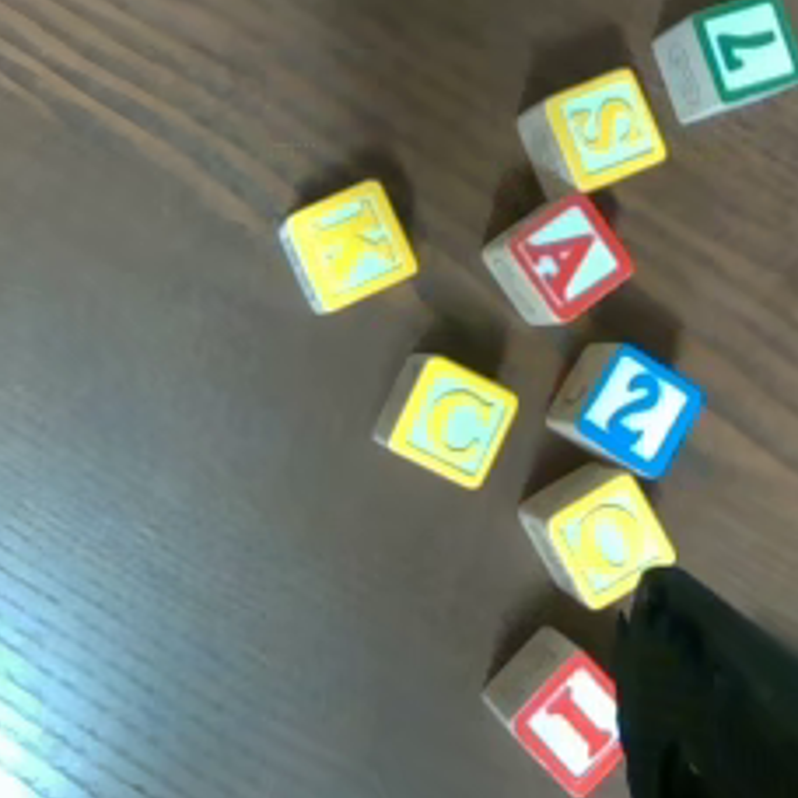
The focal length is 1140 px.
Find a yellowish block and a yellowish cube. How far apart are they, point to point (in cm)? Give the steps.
Yellowish block: pixel (589, 516), depth ≈ 32.7 cm
Yellowish cube: pixel (589, 131), depth ≈ 33.8 cm
Gap across the image ≈ 11.2 cm
Depth gap = 33.8 − 32.7 = 1.1 cm
Straight-line distance = √(gap across the image² + depth gap²) = √(11.2² + 1.1²) = 11.3 cm
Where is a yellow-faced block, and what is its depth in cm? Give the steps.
Pixel: (348, 246)
Edges: (294, 271), (400, 224)
Apparent span = √((400 − 294)² + (271 − 224)²) = 116 px
Actual span ≈ 3.4 cm
Depth = focal length × actual span ÷ apparent span = 1140 × 3.4 ÷ 116 = 33.4 cm
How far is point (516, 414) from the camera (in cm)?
35.9
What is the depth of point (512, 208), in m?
0.365
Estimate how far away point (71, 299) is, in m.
0.351
